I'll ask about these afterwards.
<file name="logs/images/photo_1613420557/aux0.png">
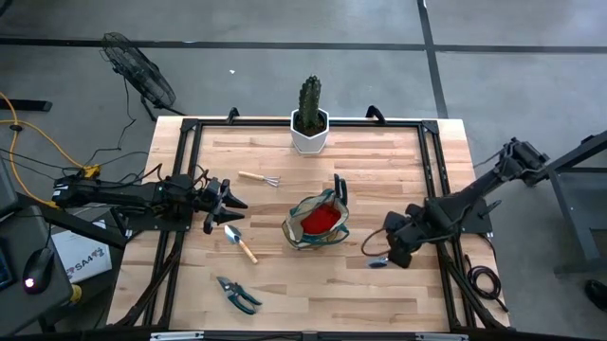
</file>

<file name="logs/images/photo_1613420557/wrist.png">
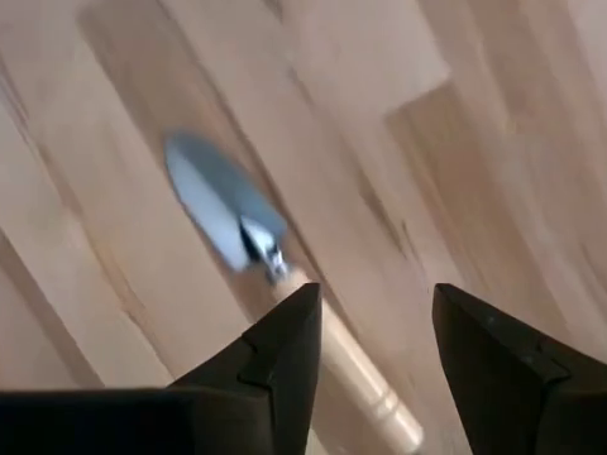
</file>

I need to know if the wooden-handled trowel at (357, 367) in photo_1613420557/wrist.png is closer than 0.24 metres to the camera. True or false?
true
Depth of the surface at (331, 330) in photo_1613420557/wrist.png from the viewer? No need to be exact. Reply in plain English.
Measured from the camera, the surface at (331, 330) in photo_1613420557/wrist.png is 0.19 metres away.
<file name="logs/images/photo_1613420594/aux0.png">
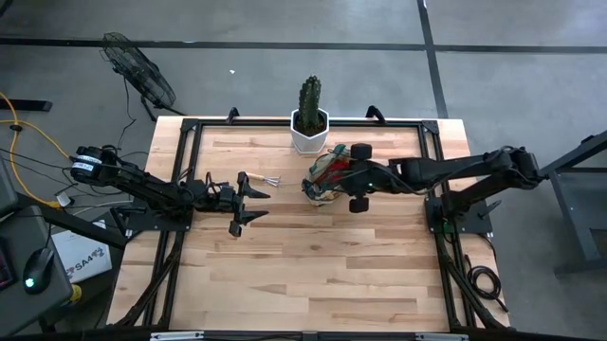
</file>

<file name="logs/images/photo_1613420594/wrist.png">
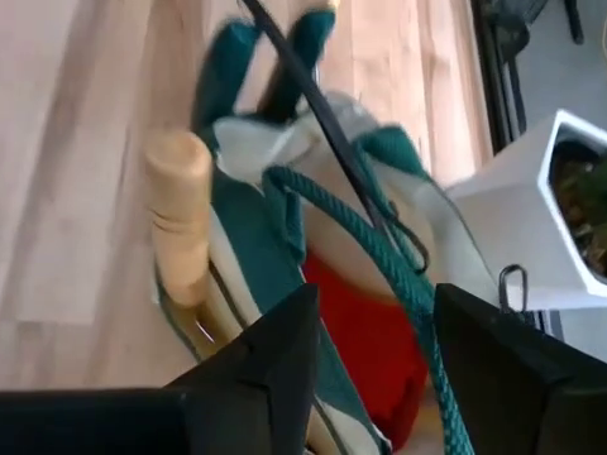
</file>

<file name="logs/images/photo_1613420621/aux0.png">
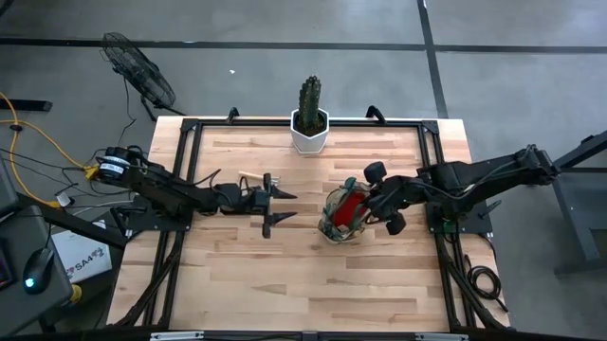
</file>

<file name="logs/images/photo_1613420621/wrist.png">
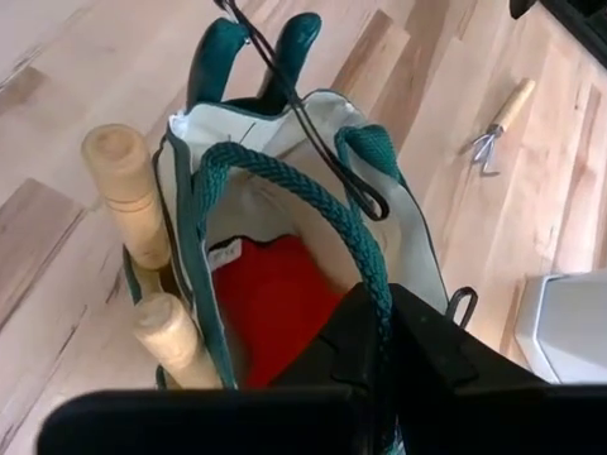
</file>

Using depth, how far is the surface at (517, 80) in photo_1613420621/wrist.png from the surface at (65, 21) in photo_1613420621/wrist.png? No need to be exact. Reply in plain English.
distance from the surface at (517, 80) in photo_1613420621/wrist.png to the surface at (65, 21) in photo_1613420621/wrist.png is roughly 0.46 metres
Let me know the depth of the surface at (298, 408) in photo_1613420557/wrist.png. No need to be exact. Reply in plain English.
The distance from the camera to the surface at (298, 408) in photo_1613420557/wrist.png is 0.08 metres.
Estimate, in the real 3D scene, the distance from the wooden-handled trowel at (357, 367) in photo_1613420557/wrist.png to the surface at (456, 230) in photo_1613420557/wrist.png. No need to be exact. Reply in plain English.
The straight-line distance between the wooden-handled trowel at (357, 367) in photo_1613420557/wrist.png and the surface at (456, 230) in photo_1613420557/wrist.png is 0.08 metres.
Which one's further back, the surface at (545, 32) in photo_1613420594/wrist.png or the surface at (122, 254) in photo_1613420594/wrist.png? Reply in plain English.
Of the surface at (545, 32) in photo_1613420594/wrist.png and the surface at (122, 254) in photo_1613420594/wrist.png, the one sitting further away is the surface at (545, 32) in photo_1613420594/wrist.png.
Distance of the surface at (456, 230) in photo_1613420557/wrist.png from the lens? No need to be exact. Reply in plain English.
The estimated depth of the surface at (456, 230) in photo_1613420557/wrist.png from the camera is 0.18 metres.
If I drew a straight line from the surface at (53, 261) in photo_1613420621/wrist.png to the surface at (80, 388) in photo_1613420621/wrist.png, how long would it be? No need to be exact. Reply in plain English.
The segment joining the surface at (53, 261) in photo_1613420621/wrist.png and the surface at (80, 388) in photo_1613420621/wrist.png has a length of 0.08 metres.
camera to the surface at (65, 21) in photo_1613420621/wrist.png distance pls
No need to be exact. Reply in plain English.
Along the camera's viewing axis, the surface at (65, 21) in photo_1613420621/wrist.png is 0.30 metres out.
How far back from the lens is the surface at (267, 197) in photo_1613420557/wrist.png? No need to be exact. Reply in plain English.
The camera sees the surface at (267, 197) in photo_1613420557/wrist.png at a depth of 0.19 metres.
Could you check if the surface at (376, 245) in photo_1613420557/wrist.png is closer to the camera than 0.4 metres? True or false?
true
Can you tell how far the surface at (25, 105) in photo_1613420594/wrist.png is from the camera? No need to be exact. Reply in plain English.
Along the camera's viewing axis, the surface at (25, 105) in photo_1613420594/wrist.png is 0.26 metres out.
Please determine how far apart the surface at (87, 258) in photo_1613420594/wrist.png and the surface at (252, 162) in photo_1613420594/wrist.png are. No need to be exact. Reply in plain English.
The surface at (87, 258) in photo_1613420594/wrist.png and the surface at (252, 162) in photo_1613420594/wrist.png are 0.14 metres apart.
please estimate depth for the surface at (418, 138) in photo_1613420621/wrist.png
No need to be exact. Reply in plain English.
The image puts the surface at (418, 138) in photo_1613420621/wrist.png at a depth of 0.40 metres.
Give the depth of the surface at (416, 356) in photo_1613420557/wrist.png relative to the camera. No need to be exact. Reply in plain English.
The distance from the camera to the surface at (416, 356) in photo_1613420557/wrist.png comes out to 0.20 metres.
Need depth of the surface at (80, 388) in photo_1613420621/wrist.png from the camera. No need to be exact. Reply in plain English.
Along the camera's viewing axis, the surface at (80, 388) in photo_1613420621/wrist.png is 0.26 metres out.
